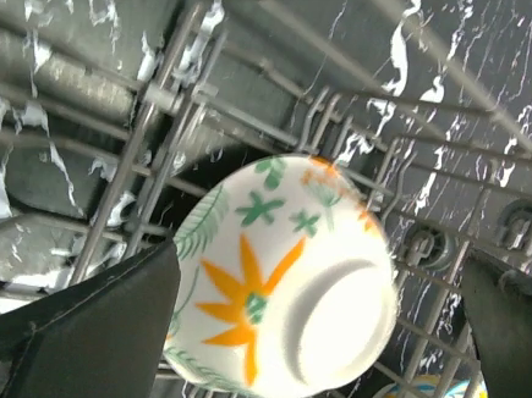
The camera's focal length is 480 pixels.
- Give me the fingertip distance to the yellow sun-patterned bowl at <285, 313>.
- 1.0in
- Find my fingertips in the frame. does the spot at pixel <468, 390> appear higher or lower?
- lower
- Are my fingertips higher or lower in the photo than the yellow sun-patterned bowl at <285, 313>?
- higher
